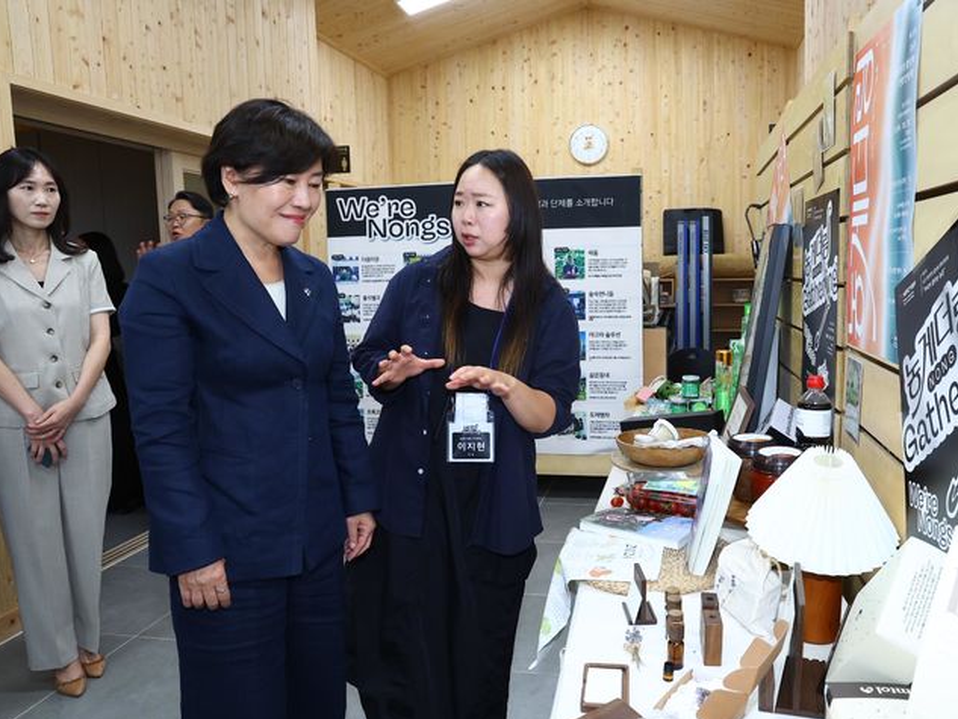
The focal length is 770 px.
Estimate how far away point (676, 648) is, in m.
1.156
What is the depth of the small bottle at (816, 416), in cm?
159.7
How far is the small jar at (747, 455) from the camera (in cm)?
180.7
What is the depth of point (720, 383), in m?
2.939
